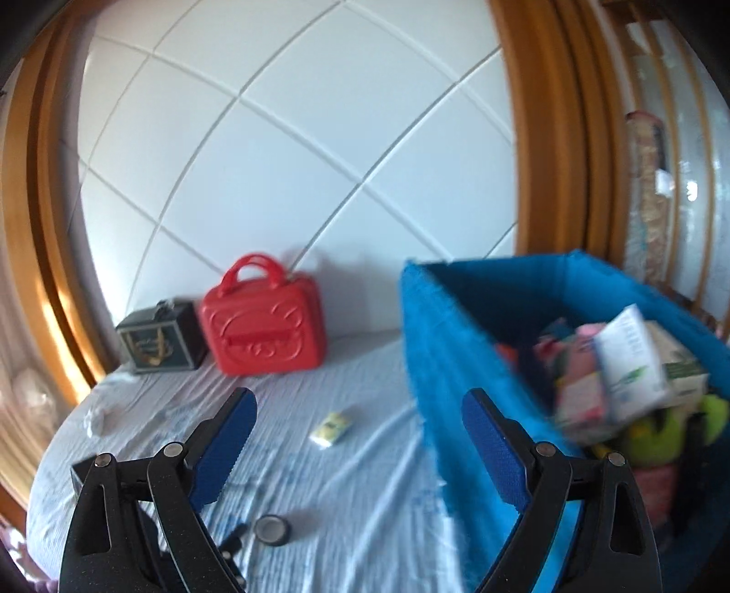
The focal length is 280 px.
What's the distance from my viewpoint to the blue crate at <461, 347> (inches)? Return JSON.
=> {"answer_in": 9.6}
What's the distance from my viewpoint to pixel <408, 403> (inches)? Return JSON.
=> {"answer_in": 22.4}
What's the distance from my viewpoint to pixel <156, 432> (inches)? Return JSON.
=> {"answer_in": 19.4}
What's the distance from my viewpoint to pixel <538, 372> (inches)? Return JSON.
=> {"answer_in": 13.3}
